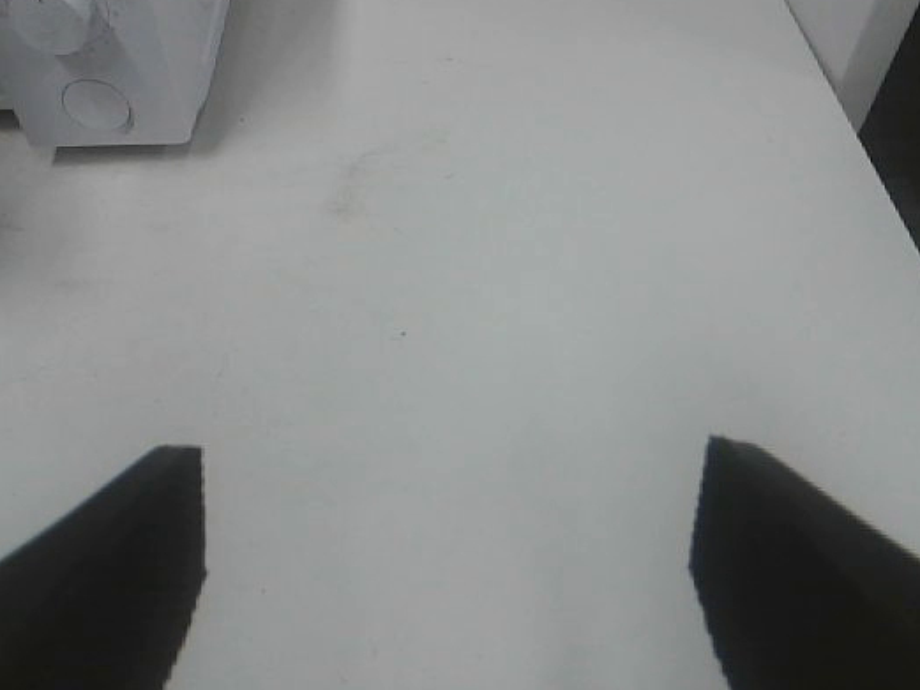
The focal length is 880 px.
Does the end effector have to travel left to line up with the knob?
Yes

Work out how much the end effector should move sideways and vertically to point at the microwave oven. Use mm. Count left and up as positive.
+148, +19

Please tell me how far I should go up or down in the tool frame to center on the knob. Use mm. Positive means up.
+40

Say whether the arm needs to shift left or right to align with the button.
left

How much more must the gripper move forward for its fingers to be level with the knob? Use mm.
347

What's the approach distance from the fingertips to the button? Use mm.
393

